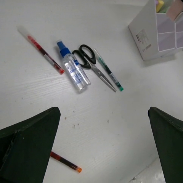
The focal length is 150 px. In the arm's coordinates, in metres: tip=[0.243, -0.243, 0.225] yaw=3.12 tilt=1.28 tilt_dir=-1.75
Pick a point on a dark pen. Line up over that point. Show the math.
Dark pen: pixel (109, 70)
Going straight down, the gripper lands at: (62, 131)
Offset right in the image ≈ 0.108 m
Offset up in the image ≈ 0.170 m
Image right, in the arm's axes = (cos(yaw), sin(yaw)) = (cos(3.12), sin(3.12)) = (-1.000, 0.022)
Image up, in the arm's axes = (-sin(yaw), cos(yaw)) = (-0.022, -1.000)
Move = offset right × image right + offset up × image up = 0.108 × (-1.000, 0.022) + 0.170 × (-0.022, -1.000) = (-0.112, -0.168) m
Target = tip + move = (0.243, -0.243) + (-0.112, -0.168) = (0.131, -0.411) m
Length of the move = √((-0.112)² + (-0.168)²) = 0.202 m
Lined up to begin with (within 0.02 m)? 0.202 ≥ 0.02, so no
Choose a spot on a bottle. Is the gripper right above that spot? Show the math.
Bottle: pixel (73, 68)
Going straight down, the gripper lands at: (62, 131)
Offset right in the image ≈ 0.004 m
Offset up in the image ≈ 0.142 m
Image right, in the arm's axes = (cos(yaw), sin(yaw)) = (cos(3.12), sin(3.12)) = (-1.000, 0.022)
Image up, in the arm's axes = (-sin(yaw), cos(yaw)) = (-0.022, -1.000)
Move = offset right × image right + offset up × image up = 0.004 × (-1.000, 0.022) + 0.142 × (-0.022, -1.000) = (-0.007, -0.142) m
Target = tip + move = (0.243, -0.243) + (-0.007, -0.142) = (0.236, -0.385) m
Length of the move = √((-0.007)² + (-0.142)²) = 0.142 m
Lined up (within 0.02 m)? 0.142 ≥ 0.02, so no
